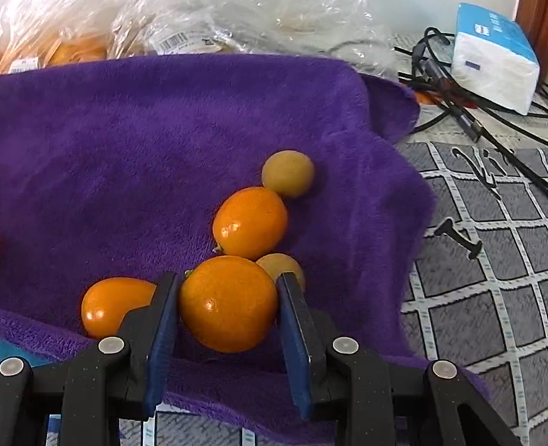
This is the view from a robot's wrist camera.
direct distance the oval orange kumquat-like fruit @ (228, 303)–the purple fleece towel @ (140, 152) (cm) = 14.3
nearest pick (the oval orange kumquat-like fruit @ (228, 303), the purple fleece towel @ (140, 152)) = oval orange kumquat-like fruit
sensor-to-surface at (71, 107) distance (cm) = 23.1
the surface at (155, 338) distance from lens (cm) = 8.1
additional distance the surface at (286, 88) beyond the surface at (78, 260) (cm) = 6.0
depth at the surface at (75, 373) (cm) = 6.1
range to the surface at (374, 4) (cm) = 26.2
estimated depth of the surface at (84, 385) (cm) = 5.9
